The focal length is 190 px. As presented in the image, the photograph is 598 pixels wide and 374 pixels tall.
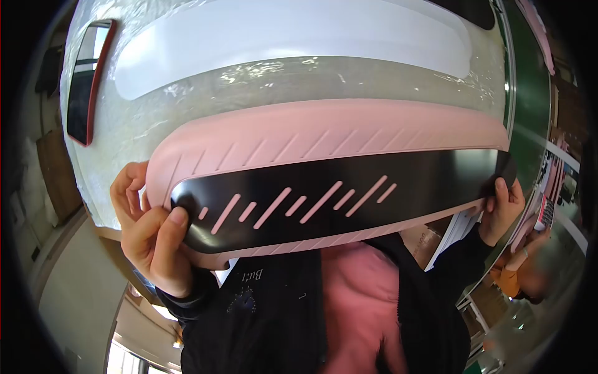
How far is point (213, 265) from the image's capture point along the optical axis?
179mm

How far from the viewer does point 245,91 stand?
0.145 metres

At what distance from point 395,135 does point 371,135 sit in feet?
0.069

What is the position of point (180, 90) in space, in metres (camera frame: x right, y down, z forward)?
(-0.111, -0.085, 0.132)

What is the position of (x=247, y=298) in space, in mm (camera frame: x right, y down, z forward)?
(-65, 132, 188)

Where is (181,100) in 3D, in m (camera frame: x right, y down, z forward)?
(-0.112, -0.077, 0.137)

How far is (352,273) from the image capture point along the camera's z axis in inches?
8.60

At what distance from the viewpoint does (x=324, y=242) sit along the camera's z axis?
0.185 m

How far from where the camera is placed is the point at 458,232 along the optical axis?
14.93 inches

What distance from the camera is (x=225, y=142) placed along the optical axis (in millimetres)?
115

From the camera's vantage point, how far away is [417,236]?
0.958 meters

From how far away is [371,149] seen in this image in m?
0.132

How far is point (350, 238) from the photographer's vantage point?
18.8cm
